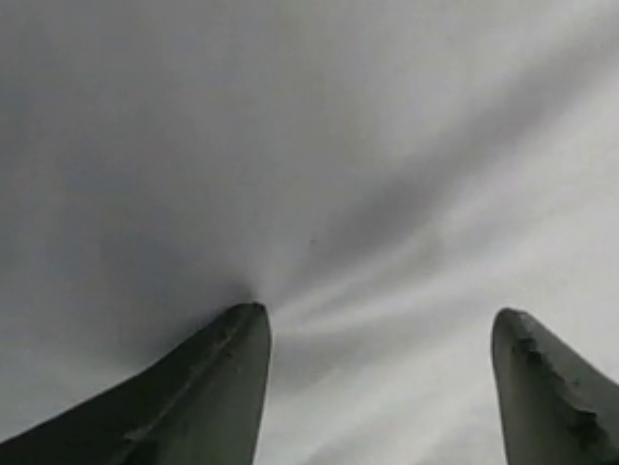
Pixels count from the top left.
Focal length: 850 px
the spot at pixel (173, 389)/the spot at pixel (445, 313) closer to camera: the spot at pixel (173, 389)
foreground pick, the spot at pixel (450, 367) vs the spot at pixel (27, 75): the spot at pixel (27, 75)
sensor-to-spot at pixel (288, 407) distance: 17.1 cm
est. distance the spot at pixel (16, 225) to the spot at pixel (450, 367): 10.2 cm
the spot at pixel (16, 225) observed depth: 12.2 cm
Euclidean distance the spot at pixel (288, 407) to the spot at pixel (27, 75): 8.8 cm
